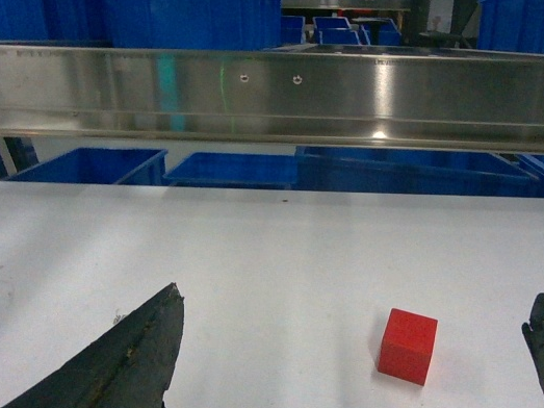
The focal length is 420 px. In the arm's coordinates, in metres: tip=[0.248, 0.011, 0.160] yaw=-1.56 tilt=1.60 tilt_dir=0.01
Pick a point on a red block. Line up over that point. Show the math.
Red block: at (406, 345)
Going straight down, the gripper lands: below the picture
Error right in the picture ≈ 0.054 m
Error up in the picture ≈ 0.132 m
Picture right, in the arm's axes = (cos(yaw), sin(yaw)) = (cos(-1.56), sin(-1.56)) = (0.011, -1.000)
Picture up, in the arm's axes = (-sin(yaw), cos(yaw)) = (1.000, 0.011)
Move = error right × picture right + error up × picture up = 0.054 × (0.011, -1.000) + 0.132 × (1.000, 0.011) = (0.133, -0.053) m
New position = tip + move = (0.248, 0.011) + (0.133, -0.053) = (0.381, -0.042) m
Length of the move = √(0.133² + (-0.053)²) = 0.143 m
Lined up already (within 0.02 m)? 0.143 ≥ 0.02, so no
